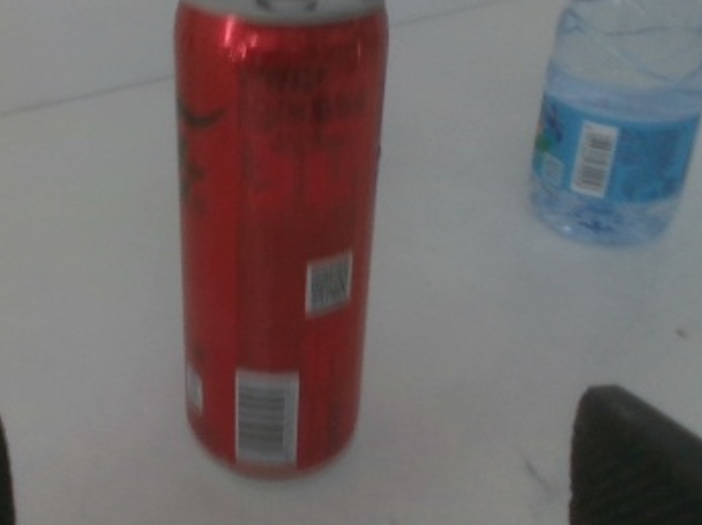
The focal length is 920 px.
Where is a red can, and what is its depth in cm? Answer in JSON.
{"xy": [283, 33], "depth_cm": 21.3}
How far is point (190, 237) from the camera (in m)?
0.262
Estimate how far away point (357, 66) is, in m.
0.224
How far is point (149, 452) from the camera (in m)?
0.303
